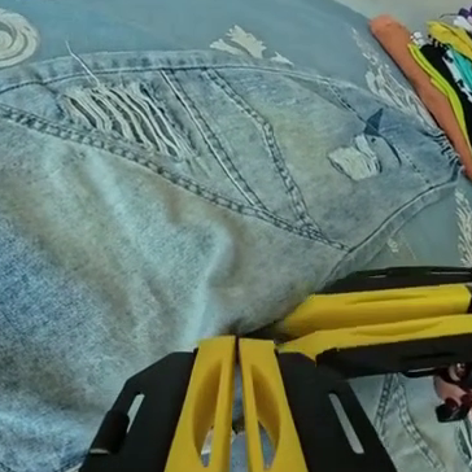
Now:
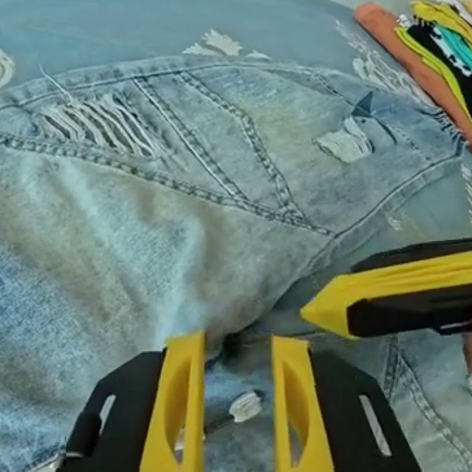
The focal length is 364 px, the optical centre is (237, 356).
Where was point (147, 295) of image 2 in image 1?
[174, 299]
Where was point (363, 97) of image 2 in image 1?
[374, 114]
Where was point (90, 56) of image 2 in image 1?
[117, 38]
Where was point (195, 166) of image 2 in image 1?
[217, 171]
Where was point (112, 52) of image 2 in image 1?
[139, 37]
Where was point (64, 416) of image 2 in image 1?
[94, 421]
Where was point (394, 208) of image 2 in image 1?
[395, 229]
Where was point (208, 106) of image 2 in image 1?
[231, 109]
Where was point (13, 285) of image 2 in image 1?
[38, 283]
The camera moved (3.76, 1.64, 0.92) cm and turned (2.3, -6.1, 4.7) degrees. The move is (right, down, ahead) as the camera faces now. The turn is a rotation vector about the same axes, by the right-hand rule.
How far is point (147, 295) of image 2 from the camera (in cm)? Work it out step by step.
Match in image 1: (174, 299)
Lens distortion: small
With the camera's turn undone = (174, 299) rotated by (-2.3, 6.1, -4.7) degrees = (210, 318)
Parallax in x = 210 - 147 = 63 px
Pixels from centre = 210 - 237 = -27 px
Depth = (focal length · move right - pixels from centre · move ahead) / parallax = (364 · 3.76 - (-27) · 0.92) / 63 = (1368.64 - (-24.84)) / 63 = 1393.48 / 63 = 22.1 cm
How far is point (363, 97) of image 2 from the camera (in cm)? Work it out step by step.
Match in image 1: (374, 114)
Lens distortion: too large to triangulate
Depth ≈ 43.7 cm
